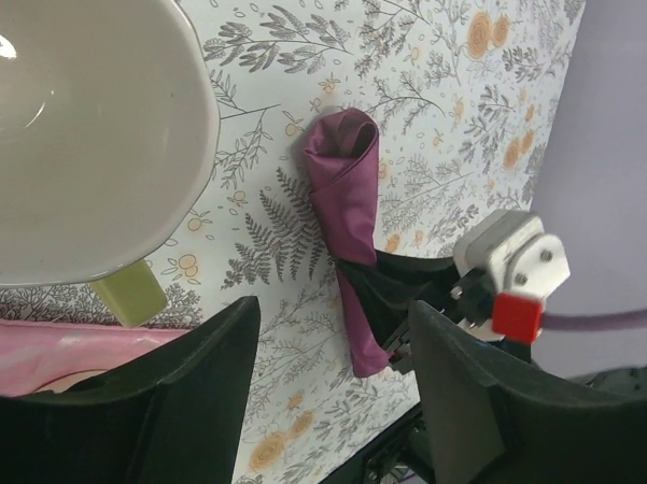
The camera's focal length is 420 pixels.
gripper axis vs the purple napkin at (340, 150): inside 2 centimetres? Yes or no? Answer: no
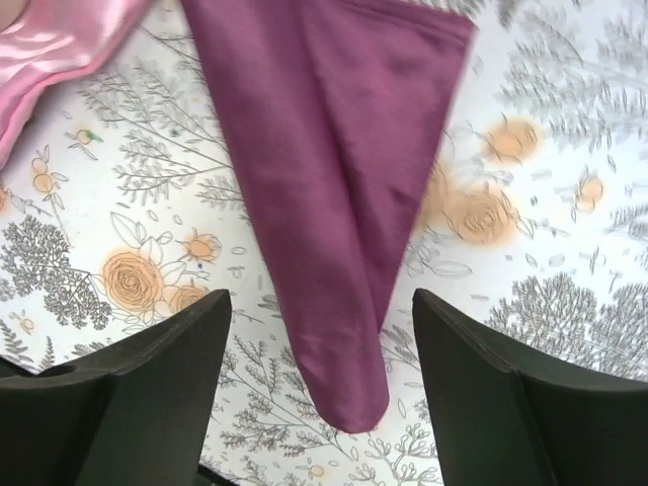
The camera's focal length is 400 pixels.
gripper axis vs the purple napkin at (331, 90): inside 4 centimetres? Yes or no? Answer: yes
